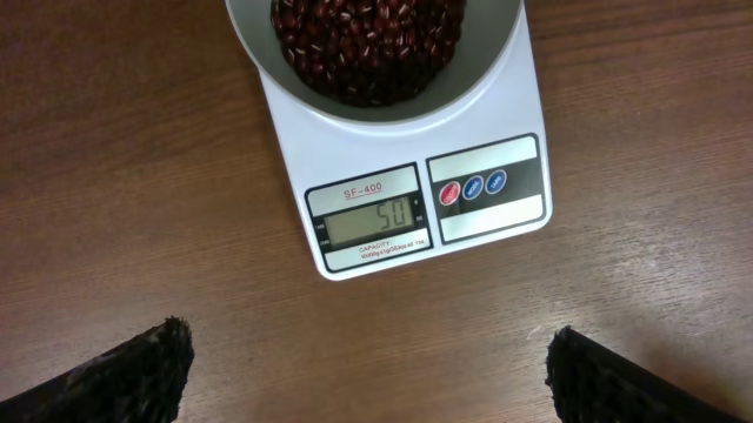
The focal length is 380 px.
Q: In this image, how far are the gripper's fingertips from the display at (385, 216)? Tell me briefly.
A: That's about 0.139m.
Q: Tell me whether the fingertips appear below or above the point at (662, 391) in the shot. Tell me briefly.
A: The fingertips appear above the point at (662, 391) in the shot.
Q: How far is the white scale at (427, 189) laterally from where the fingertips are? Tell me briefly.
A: I'd say 0.031m to the right.
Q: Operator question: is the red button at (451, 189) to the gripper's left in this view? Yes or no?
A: no
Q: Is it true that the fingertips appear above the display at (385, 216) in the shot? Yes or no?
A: No.
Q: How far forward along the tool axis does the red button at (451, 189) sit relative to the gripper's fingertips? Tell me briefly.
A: Looks like 0.142m.
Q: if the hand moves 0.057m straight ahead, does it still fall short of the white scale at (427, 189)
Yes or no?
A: yes
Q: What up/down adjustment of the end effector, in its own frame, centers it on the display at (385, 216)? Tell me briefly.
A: Go 0.032m down.
